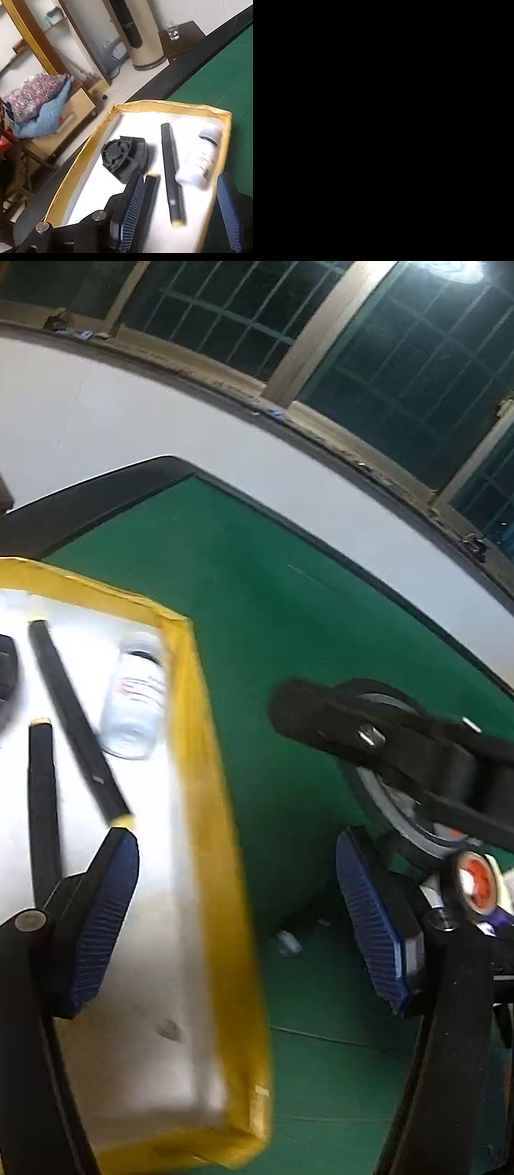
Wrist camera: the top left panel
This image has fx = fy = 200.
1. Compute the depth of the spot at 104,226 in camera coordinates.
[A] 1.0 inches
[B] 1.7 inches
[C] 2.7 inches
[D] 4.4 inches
C
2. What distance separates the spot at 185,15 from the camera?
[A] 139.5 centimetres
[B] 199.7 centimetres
A
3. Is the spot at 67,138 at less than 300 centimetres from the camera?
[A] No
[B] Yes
B
